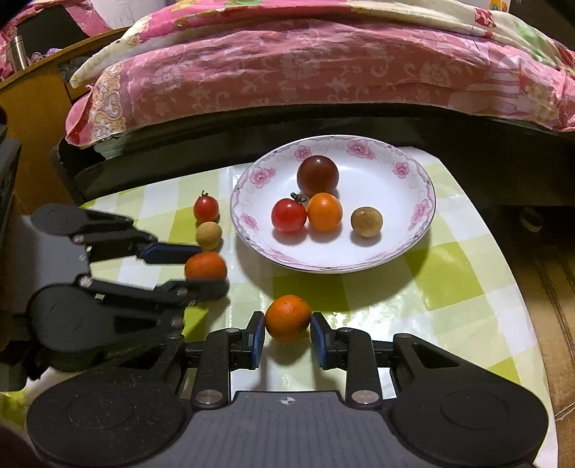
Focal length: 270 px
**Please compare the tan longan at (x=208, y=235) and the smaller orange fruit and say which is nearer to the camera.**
the smaller orange fruit

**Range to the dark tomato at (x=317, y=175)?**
236 mm

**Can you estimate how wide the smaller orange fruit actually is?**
22 mm

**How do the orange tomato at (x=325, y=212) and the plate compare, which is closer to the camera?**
the plate

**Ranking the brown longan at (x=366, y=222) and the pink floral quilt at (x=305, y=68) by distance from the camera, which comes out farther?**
the pink floral quilt

